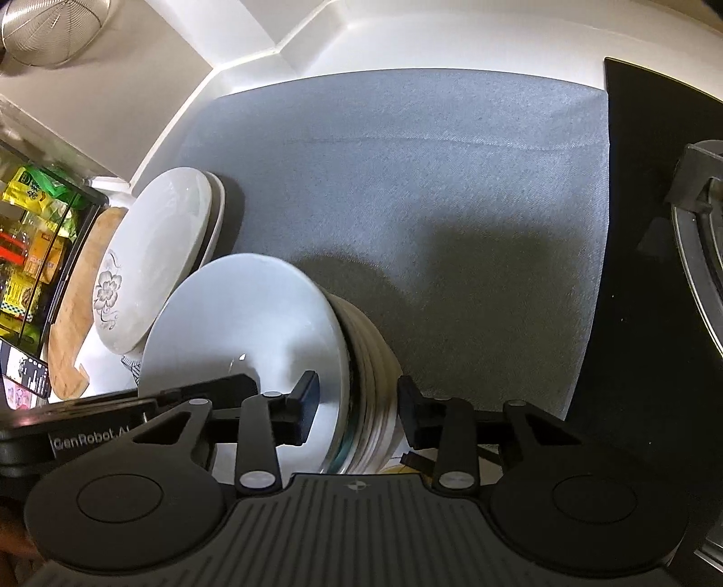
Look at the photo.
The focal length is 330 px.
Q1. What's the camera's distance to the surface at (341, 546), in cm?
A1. 4.1

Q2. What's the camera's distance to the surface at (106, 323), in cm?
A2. 31.4

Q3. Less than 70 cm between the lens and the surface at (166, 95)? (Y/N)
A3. Y

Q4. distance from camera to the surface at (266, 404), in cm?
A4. 9.1

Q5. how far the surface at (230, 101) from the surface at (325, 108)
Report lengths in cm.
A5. 19.4

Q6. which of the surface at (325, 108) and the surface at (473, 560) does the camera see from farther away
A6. surface at (325, 108)

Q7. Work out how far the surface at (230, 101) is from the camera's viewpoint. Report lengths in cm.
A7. 40.5

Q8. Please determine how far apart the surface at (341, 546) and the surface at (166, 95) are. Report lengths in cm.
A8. 54.6

